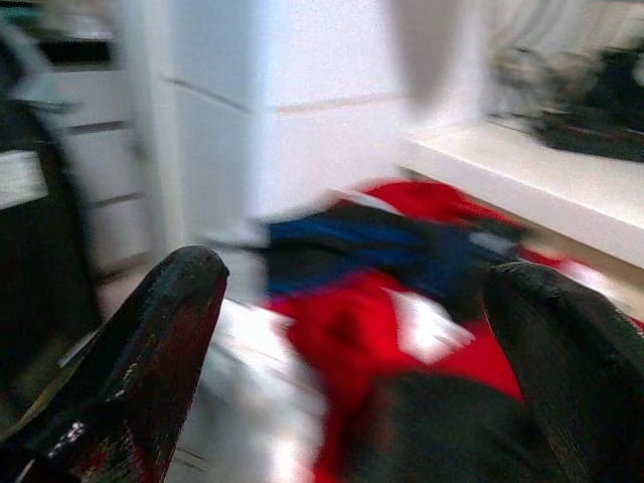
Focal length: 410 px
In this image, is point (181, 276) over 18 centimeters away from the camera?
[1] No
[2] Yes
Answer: [1]
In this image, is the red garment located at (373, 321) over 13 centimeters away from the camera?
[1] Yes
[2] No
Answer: [1]
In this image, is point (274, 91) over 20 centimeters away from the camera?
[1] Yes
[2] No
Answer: [1]
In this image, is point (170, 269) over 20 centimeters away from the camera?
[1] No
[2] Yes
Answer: [1]
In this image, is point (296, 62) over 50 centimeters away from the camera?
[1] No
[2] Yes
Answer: [1]
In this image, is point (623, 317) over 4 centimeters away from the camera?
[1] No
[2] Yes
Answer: [2]
